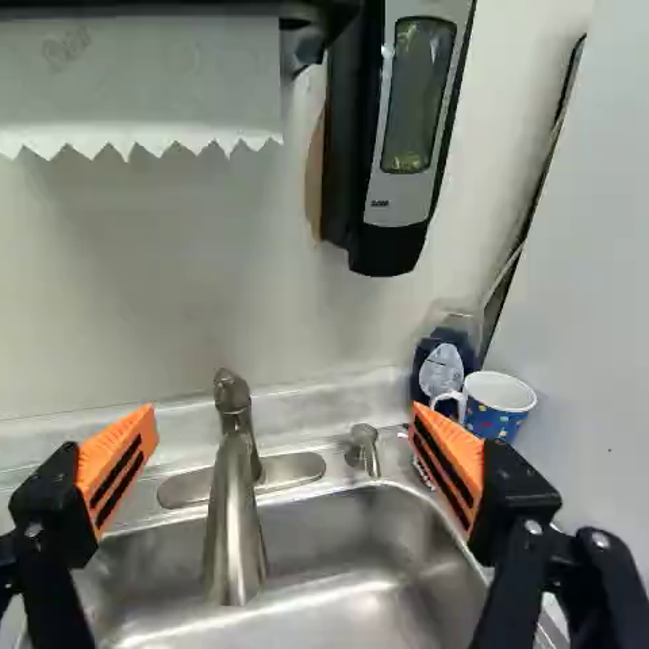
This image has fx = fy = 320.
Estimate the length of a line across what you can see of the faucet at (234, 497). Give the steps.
Real size: about 23.3 cm
Edge pixels: (234, 373), (234, 605)
Size in pixels = 605 - 373 = 232 px
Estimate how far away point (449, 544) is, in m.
0.435
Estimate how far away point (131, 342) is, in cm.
47.1
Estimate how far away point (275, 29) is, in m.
0.187
